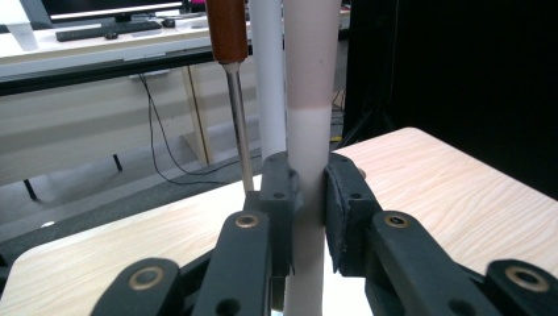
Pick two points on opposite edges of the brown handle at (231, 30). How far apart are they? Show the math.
True size ~ 1.7 cm
Opposite edges: (209, 32), (244, 29)
Apparent size = sqrt((244 - 209)**2 + (32 - 29)**2) = 35 px
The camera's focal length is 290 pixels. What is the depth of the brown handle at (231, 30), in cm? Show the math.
Distance from the camera = focal length * true size / apparent size = 290 * 1.7 / 35 = 14.1 cm
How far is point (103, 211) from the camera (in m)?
1.39
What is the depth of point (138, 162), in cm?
170.3
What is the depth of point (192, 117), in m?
1.48
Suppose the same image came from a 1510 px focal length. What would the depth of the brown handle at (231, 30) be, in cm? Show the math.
Distance from the camera = focal length * true size / apparent size = 1510 * 1.7 / 35 = 73.3 cm
